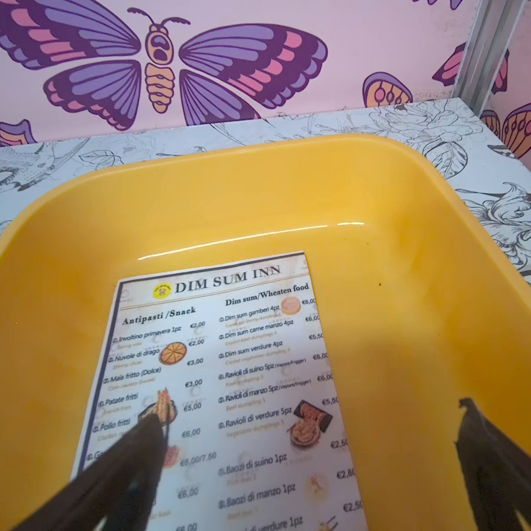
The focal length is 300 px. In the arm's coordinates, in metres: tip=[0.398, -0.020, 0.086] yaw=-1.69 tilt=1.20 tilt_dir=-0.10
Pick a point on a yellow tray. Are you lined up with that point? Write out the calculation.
Yellow tray: pixel (439, 328)
Spot straight below the gripper: (316, 474)
Gap right in the image ≈ 0.075 m
Gap up in the image ≈ 0.068 m
Image right, in the arm's axes = (cos(yaw), sin(yaw)) = (cos(-1.69), sin(-1.69)) = (-0.119, -0.993)
Image up, in the arm's axes = (-sin(yaw), cos(yaw)) = (0.993, -0.119)
Move = gap right × image right + gap up × image up = 0.075 × (-0.119, -0.993) + 0.068 × (0.993, -0.119) = (0.059, -0.083) m
Target = tip + move = (0.398, -0.020) + (0.059, -0.083) = (0.457, -0.103) m
Length of the move = √(0.059² + (-0.083)²) = 0.102 m
Lined up (within 0.02 m)? 0.102 ≥ 0.02, so no
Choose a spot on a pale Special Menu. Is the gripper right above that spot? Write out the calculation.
Pale Special Menu: pixel (215, 358)
Spot straight below the gripper: (316, 474)
Gap right in the image ≈ -0.062 m
Gap up in the image ≈ 0.056 m
Image right, in the arm's axes = (cos(yaw), sin(yaw)) = (cos(-1.69), sin(-1.69)) = (-0.119, -0.993)
Image up, in the arm's axes = (-sin(yaw), cos(yaw)) = (0.993, -0.119)
Move = gap right × image right + gap up × image up = -0.062 × (-0.119, -0.993) + 0.056 × (0.993, -0.119) = (0.063, 0.055) m
Target = tip + move = (0.398, -0.020) + (0.063, 0.055) = (0.461, 0.035) m
Length of the move = √(0.063² + 0.055²) = 0.084 m
Lined up (within 0.02 m)? 0.084 ≥ 0.02, so no
